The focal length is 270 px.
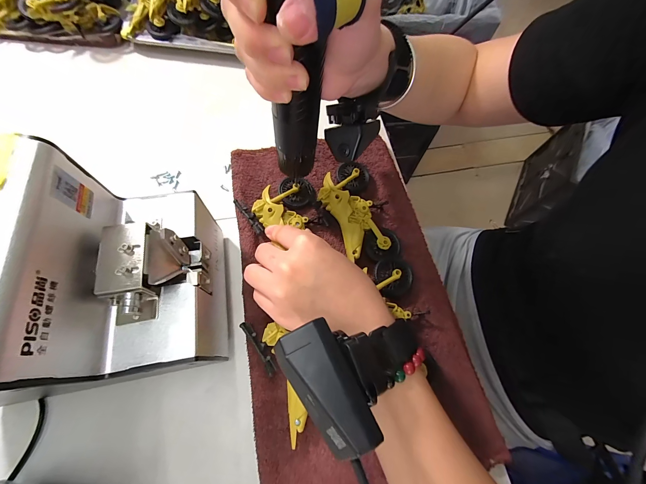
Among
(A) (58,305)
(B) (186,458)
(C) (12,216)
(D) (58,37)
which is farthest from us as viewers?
(D) (58,37)

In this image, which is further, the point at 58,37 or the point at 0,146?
the point at 58,37

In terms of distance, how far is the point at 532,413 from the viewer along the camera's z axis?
32.9cm

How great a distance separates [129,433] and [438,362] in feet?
0.855

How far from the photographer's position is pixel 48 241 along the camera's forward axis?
0.161m

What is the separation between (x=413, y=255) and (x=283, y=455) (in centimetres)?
21.0

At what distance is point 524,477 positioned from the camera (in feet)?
1.570

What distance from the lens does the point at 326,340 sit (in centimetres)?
15.9

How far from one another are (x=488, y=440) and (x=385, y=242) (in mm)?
183

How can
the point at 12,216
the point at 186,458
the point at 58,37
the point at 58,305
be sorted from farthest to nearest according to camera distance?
the point at 58,37, the point at 186,458, the point at 58,305, the point at 12,216

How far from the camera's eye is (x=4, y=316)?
0.118m

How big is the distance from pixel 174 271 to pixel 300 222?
4.99 inches

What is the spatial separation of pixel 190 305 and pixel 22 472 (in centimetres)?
19.0

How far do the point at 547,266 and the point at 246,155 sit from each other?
36.1 cm

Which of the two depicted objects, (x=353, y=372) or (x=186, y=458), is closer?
(x=353, y=372)

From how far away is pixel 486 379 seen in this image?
0.351 m

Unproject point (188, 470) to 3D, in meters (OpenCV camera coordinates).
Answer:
(-0.105, 0.178, 0.211)

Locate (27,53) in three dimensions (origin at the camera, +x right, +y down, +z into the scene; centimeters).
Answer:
(-41.0, -26.1, 37.7)

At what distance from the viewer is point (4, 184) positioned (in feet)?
0.438

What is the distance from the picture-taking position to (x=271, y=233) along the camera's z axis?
0.260m

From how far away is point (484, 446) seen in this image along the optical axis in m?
0.218

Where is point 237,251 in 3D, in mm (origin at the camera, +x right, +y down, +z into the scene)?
(-90, 10, 285)
